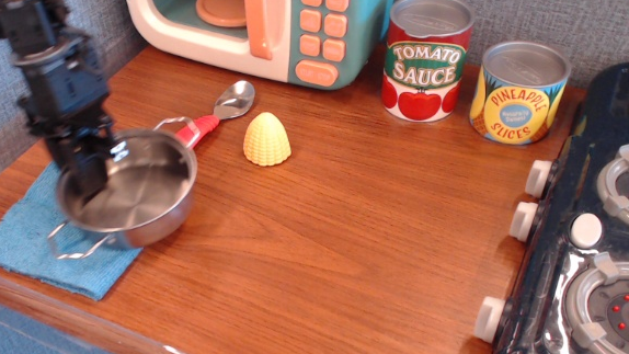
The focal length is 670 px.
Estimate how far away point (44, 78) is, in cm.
43.9
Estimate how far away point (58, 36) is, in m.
0.448
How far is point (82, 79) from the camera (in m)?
0.462
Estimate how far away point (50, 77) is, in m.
0.441
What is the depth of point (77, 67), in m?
0.456
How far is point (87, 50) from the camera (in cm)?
45.9
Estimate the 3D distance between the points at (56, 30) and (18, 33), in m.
0.026
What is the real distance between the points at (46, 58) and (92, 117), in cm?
4.7
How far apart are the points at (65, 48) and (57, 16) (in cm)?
2.0
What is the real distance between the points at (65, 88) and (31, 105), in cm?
4.7
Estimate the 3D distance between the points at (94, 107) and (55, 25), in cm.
5.9
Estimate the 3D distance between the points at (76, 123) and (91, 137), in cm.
1.9
